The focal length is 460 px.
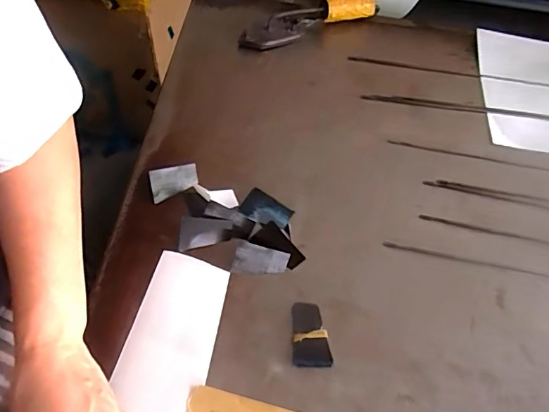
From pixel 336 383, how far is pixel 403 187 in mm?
272

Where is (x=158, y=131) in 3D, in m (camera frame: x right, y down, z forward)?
(-0.158, -0.101, 0.619)

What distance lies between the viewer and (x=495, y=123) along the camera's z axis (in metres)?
0.699

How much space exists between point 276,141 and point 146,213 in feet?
0.664

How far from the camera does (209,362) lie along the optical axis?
0.469m

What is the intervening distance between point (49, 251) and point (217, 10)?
585 millimetres

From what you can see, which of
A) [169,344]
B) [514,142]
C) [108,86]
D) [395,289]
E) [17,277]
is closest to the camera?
[17,277]

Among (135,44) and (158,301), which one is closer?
(158,301)

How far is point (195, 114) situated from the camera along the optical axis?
0.649 meters

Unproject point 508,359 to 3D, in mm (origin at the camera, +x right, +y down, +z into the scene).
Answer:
(249, 164, 501)

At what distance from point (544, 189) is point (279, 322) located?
40.9 centimetres

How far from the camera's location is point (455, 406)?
47.3 cm

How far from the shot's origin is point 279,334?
1.611 ft

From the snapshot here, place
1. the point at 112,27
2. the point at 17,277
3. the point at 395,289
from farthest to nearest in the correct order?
the point at 112,27 > the point at 395,289 > the point at 17,277

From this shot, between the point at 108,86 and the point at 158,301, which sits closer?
the point at 158,301

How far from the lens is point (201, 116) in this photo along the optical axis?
25.47 inches

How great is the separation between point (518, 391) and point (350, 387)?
0.175 meters

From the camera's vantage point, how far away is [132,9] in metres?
1.198

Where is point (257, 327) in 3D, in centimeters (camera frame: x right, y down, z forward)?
(-2.0, 13.0, 49.3)

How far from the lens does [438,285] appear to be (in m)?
0.538

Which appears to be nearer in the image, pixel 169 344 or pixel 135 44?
pixel 169 344

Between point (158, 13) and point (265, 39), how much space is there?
810 millimetres

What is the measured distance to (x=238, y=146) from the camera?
616 millimetres
